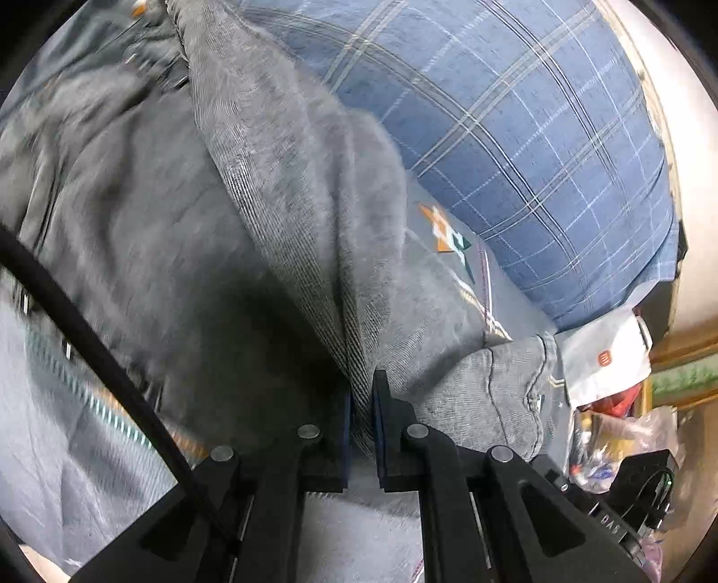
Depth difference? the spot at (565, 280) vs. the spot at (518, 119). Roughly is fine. The depth gap between the spot at (518, 119) and the farther spot at (565, 280) is 161 millimetres.
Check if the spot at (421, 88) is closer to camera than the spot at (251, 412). No
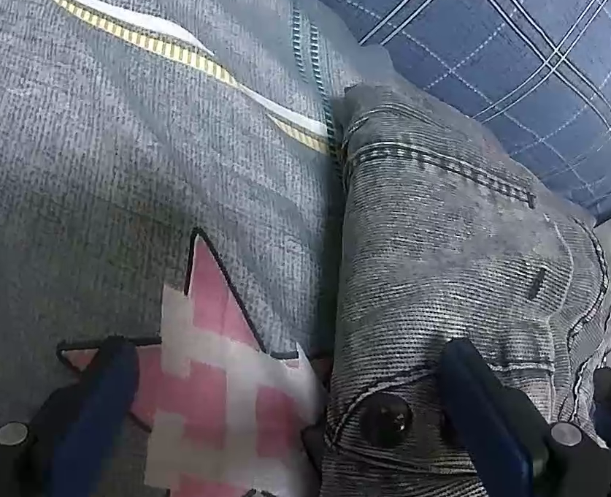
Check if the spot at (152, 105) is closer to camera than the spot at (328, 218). Yes
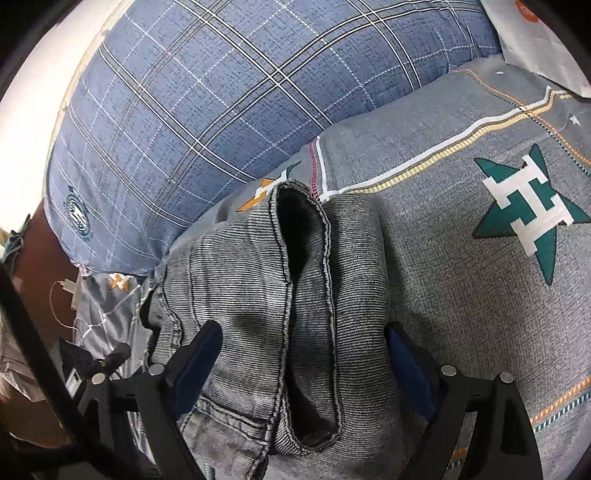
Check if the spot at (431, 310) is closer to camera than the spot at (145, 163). Yes
